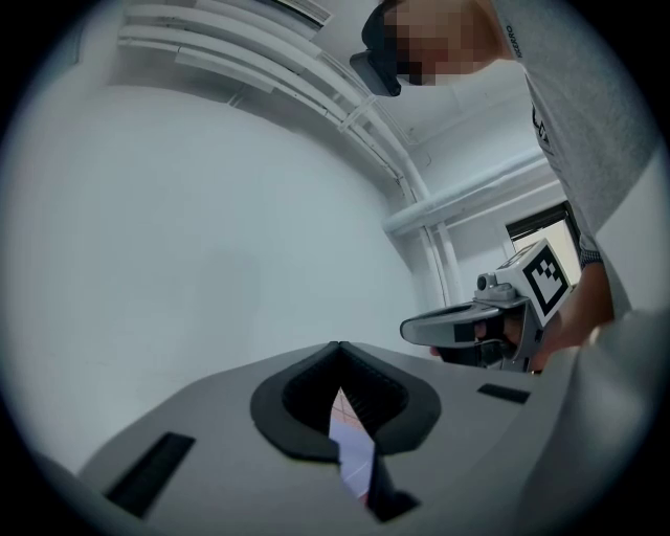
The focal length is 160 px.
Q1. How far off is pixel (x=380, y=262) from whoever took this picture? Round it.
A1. ~1.3m.

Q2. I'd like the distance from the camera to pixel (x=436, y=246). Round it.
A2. ~1.4m.

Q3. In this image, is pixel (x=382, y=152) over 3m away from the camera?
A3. Nope.

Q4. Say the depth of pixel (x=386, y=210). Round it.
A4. ~1.8m.

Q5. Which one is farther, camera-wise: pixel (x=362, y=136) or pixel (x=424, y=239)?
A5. Pixel (x=424, y=239).

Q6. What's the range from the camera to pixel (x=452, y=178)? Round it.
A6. ~1.3m.

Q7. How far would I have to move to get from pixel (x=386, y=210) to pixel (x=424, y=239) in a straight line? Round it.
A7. ~0.6m.

